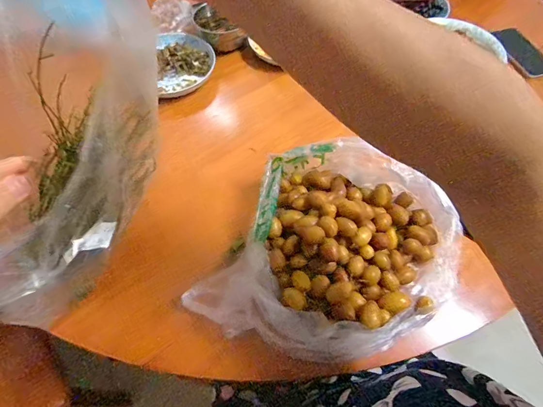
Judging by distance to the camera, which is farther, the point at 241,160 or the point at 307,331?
the point at 241,160

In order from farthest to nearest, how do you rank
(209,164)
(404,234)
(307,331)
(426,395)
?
(209,164), (404,234), (307,331), (426,395)

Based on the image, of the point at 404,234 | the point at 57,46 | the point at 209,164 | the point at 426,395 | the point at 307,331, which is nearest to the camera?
the point at 426,395

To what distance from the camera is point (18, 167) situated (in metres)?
0.265

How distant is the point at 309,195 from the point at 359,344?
0.189m

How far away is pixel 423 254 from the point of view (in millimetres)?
439

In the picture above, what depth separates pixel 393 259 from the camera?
426mm

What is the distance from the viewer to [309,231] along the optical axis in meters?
0.406

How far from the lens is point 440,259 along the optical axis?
17.05 inches

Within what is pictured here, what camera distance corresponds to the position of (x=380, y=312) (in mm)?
390

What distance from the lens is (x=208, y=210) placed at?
1.616ft

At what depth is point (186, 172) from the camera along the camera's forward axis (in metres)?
0.511

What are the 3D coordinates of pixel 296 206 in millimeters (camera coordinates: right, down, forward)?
(34, 4, 445)

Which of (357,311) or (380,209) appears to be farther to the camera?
(380,209)

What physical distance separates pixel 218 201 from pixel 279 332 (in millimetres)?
220

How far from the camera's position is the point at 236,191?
51.0 cm

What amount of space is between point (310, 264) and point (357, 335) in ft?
0.311

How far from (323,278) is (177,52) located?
1.673 ft

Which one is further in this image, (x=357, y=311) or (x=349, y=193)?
(x=349, y=193)

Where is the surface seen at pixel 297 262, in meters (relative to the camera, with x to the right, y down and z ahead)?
(0.033, 0.073, 0.406)

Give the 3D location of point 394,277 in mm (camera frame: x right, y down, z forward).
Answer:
(155, 93, 410)

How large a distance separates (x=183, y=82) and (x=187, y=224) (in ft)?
0.991

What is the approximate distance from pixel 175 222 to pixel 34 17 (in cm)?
48.0
